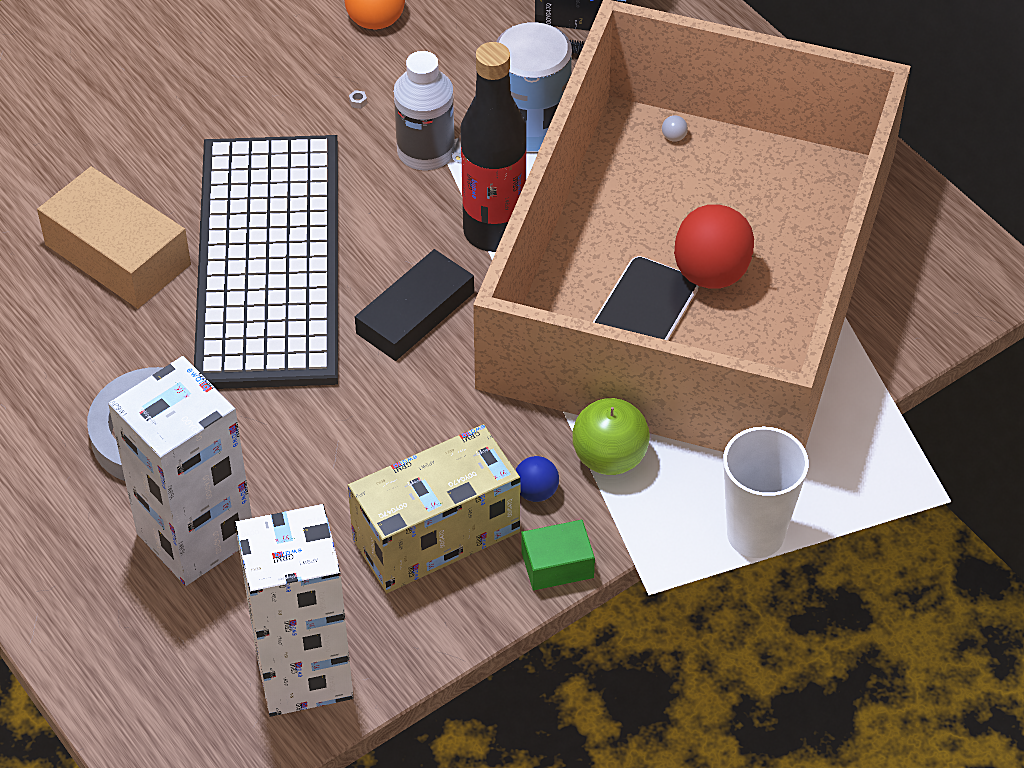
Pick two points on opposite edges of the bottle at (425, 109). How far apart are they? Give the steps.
Actual size ~ 5.5 cm
Endpoints: (395, 111), (453, 109)
Apparent size = sqrt((453 - 395)**2 + (111 - 109)**2) = 58 px
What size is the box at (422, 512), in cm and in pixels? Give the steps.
Actual size ~ 15.2 cm
Endpoints: (356, 543), (515, 470)
Apparent size = sqrt((515 - 356)**2 + (543 - 470)**2) = 175 px
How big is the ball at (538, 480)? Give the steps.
Actual size ~ 3.9 cm
Endpoints: (534, 456), (542, 500)
Apparent size = sqrt((542 - 534)**2 + (500 - 456)**2) = 45 px
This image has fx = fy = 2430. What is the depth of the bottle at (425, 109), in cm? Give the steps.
Depth = focal length * actual size / apparent size = 2430 * 5.5 / 58 = 230.4 cm
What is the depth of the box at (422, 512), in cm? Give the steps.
Depth = focal length * actual size / apparent size = 2430 * 15.2 / 175 = 211.1 cm
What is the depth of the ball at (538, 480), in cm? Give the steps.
Depth = focal length * actual size / apparent size = 2430 * 3.9 / 45 = 210.6 cm
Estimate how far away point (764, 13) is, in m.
2.800
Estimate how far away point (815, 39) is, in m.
2.737
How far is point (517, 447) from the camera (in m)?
2.156
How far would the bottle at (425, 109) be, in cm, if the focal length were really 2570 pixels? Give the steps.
Depth = focal length * actual size / apparent size = 2570 * 5.5 / 58 = 243.7 cm
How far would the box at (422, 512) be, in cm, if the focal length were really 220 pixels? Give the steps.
Depth = focal length * actual size / apparent size = 220 * 15.2 / 175 = 19.1 cm
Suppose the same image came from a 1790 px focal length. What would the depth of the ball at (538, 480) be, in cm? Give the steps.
Depth = focal length * actual size / apparent size = 1790 * 3.9 / 45 = 155.1 cm
